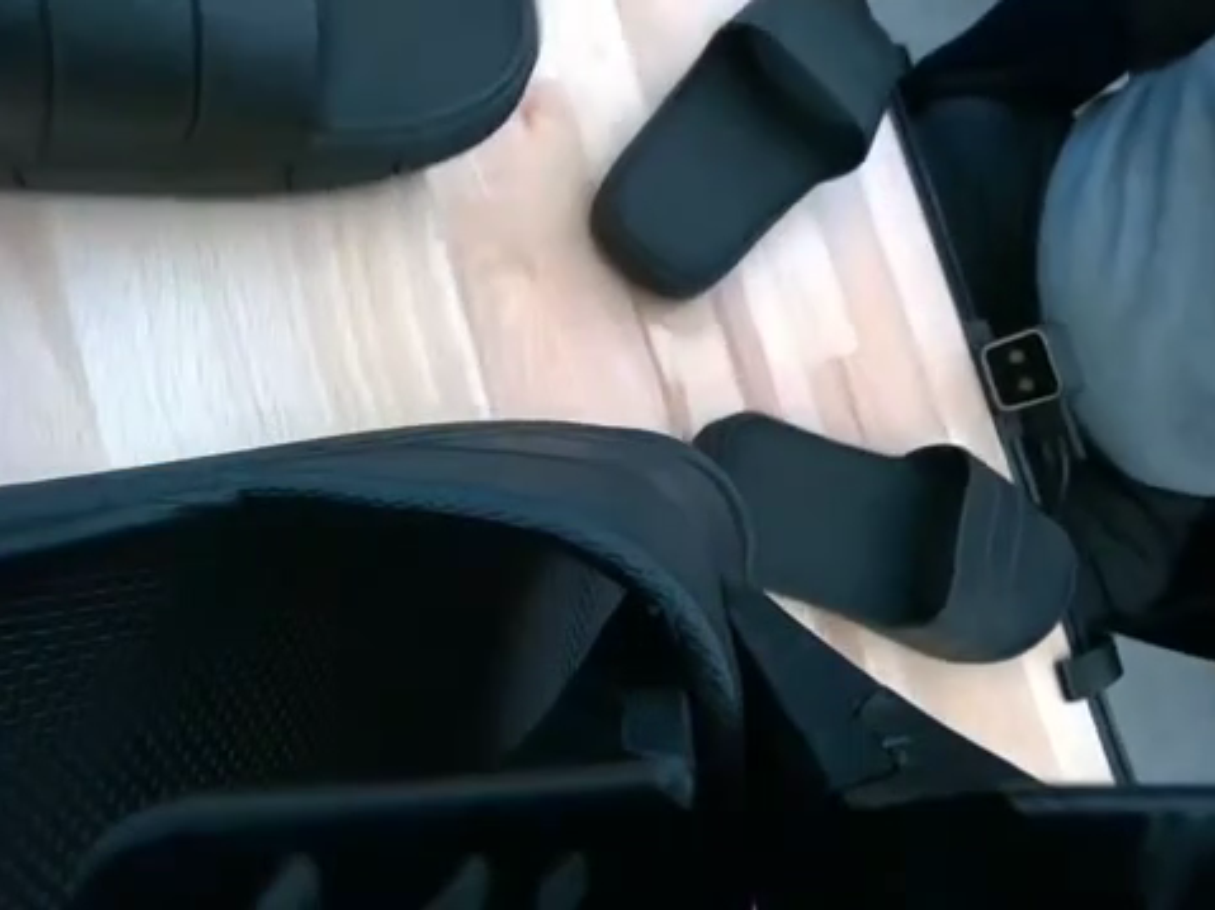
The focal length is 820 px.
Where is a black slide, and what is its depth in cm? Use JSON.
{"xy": [764, 122], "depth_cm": 43.6}
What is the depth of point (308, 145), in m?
0.183
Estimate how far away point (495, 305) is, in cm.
38.2
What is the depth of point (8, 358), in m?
0.172
